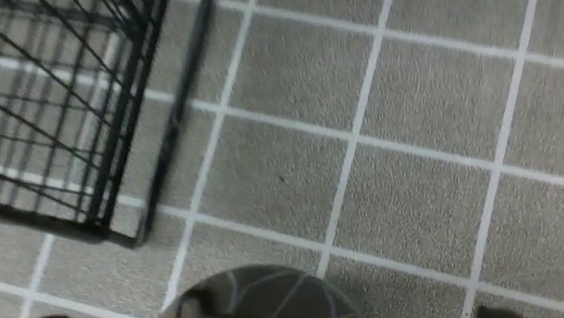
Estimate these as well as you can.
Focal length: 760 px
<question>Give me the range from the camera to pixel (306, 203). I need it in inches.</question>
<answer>10.6 in.</answer>
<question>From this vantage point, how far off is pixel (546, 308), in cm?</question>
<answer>25.2 cm.</answer>
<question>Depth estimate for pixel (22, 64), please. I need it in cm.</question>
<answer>29.6 cm.</answer>
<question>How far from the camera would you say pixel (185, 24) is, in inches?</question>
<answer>11.5 in.</answer>
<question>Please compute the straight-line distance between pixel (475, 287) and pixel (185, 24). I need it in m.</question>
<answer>0.143 m.</answer>
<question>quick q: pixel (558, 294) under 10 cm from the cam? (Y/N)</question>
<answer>N.</answer>
